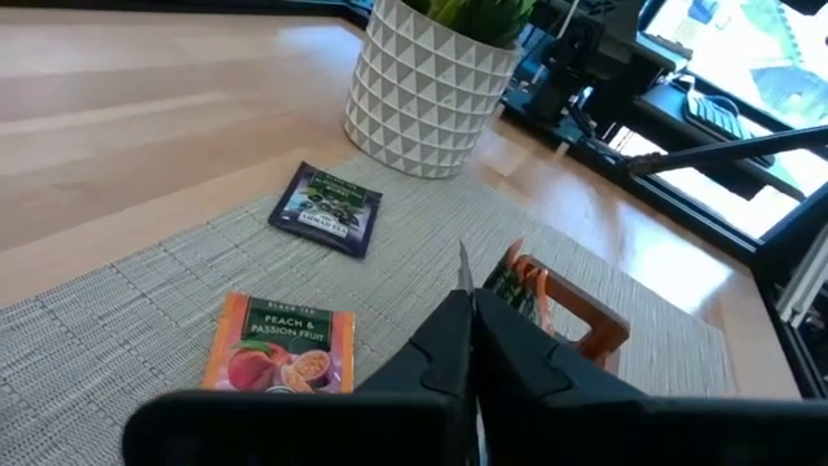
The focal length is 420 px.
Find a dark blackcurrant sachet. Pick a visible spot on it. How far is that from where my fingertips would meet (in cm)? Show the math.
Where the fingertips would meet: pixel (456, 310), depth ≈ 11.0 cm
Dark blackcurrant sachet: pixel (326, 209), depth ≈ 28.5 cm
Forward = object depth - fingertip depth = 28.5 - 11.0 = 17.5 cm
Right of the fingertips ≈ -7.2 cm
Down from the fingertips ≈ -3.8 cm
Distance = √(forward² + right² + down²) = √(17.5² + (-7.2)² + (-3.8)²) = 19.3 cm
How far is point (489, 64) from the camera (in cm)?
32.5
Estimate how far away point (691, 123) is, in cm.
84.0
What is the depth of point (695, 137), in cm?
82.3
